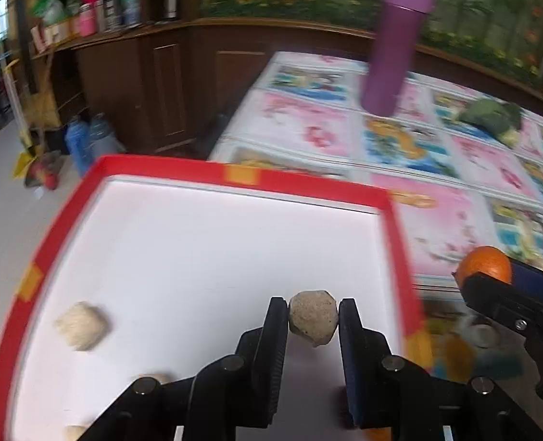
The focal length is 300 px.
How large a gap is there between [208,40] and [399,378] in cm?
143.6

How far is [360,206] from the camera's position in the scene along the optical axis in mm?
248

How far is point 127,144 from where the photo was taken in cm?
147.3

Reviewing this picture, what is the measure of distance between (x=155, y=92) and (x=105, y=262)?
1.337 m

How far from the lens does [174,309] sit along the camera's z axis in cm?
17.9

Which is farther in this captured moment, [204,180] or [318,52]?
[318,52]

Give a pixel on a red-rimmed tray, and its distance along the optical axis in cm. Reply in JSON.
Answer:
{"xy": [239, 179], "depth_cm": 24.6}

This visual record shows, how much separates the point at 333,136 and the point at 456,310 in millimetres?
249

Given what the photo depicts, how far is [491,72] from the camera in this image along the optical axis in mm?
966

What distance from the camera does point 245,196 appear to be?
9.96 inches

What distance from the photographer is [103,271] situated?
191 mm

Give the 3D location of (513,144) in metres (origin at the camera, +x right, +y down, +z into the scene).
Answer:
(0.422, -0.141, 0.384)

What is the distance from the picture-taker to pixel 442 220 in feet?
0.859

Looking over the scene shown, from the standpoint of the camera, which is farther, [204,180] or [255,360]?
[204,180]

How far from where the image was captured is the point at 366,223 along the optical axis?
0.245 meters

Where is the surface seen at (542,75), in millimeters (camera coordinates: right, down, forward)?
(1322, -768, 883)

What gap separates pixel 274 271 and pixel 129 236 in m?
0.117

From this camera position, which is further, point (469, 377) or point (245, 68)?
point (245, 68)
